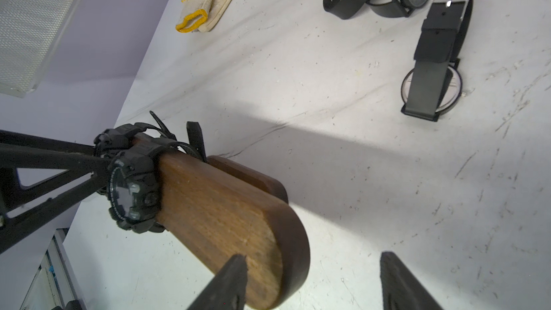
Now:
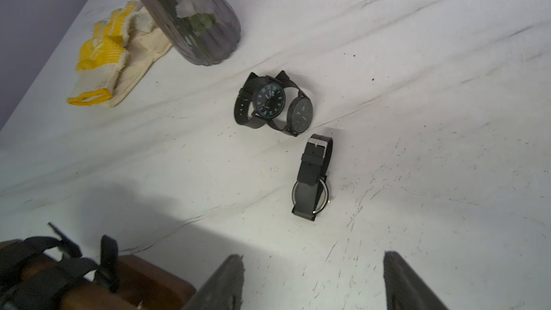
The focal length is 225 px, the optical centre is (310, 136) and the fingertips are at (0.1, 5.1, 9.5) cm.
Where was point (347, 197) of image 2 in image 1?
[496, 89]
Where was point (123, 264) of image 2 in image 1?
[216, 161]
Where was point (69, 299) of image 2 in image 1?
[165, 161]
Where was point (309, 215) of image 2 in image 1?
[428, 115]
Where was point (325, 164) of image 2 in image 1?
[460, 39]
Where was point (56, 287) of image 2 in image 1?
[150, 148]
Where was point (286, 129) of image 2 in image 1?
[395, 1]
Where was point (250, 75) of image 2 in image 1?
out of view
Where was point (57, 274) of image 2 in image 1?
[153, 142]
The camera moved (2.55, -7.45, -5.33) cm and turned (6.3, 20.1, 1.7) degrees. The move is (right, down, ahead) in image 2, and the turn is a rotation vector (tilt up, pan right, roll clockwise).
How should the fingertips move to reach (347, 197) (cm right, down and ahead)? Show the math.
Match in image 1: (496, 89)
Lens distortion: small, but non-square pixels can throw off triangulation
Depth ~ 24.2 cm
Right of the camera ~ 4.0 cm
Down from the camera ~ 6.0 cm
From the fingertips = (right, down, depth) - fingertips = (4.0, 6.0, 24.2) - (0.1, 5.1, 9.5) = (3.9, 0.9, 14.7) cm
Between the fingers? no
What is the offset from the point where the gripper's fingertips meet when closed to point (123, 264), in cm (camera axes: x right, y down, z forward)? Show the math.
Match in image 1: (216, 161)
Lens distortion: small, but non-square pixels can throw off triangulation
Depth ~ 24.4 cm
Right of the camera ~ -20.3 cm
Down from the camera ~ 13.0 cm
From the fingertips = (right, down, depth) - fingertips = (-20.3, 13.0, 24.4) - (0.1, 5.1, 9.5) = (-20.4, 7.9, 14.9) cm
Between the fingers? no
